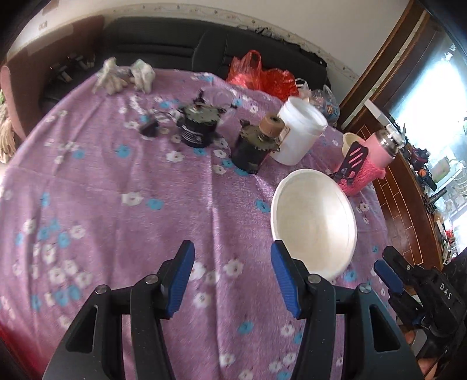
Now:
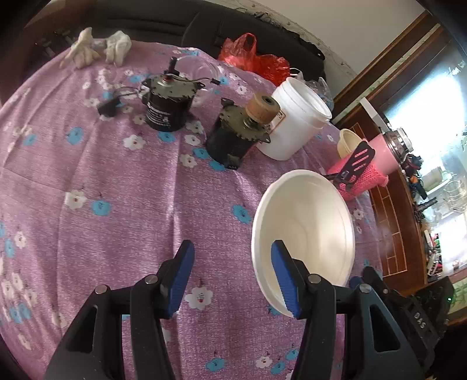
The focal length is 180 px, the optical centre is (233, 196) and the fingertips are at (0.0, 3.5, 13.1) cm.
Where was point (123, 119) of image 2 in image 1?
[163, 138]
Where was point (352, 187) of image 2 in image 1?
[352, 182]
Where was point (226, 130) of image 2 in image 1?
[246, 144]
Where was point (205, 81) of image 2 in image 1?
[226, 106]
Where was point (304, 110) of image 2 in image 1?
[304, 123]
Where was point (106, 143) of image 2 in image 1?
[152, 157]
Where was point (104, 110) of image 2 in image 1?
[146, 131]
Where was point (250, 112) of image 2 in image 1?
[263, 129]
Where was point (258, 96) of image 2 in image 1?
[267, 117]
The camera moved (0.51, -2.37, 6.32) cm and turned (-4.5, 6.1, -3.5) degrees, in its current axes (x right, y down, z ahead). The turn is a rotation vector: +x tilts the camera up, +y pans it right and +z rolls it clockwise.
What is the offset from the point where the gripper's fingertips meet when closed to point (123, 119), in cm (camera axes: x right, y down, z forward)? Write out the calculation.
Match in image 1: (163, 138)
Lens distortion: too large to triangulate
Estimated depth ≈ 18.3 cm
Right of the camera ≈ -14.0 cm
Down from the camera ≈ -9.9 cm
From the fingertips = (right, down, depth) - fingertips = (-14.0, -9.9, 18.3) - (0.0, 3.5, 13.1) = (-14.0, -13.4, 5.2) cm
Between the fingers? no
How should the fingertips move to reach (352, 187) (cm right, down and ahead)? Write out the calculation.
Match in image 1: (352, 182)
Lens distortion: too large to triangulate
Estimated depth ≈ 25.1 cm
Right of the camera ≈ 19.8 cm
Down from the camera ≈ -1.6 cm
From the fingertips = (right, down, depth) - fingertips = (19.8, -1.6, 25.1) - (0.0, 3.5, 13.1) = (19.8, -5.1, 12.0) cm
Between the fingers? no
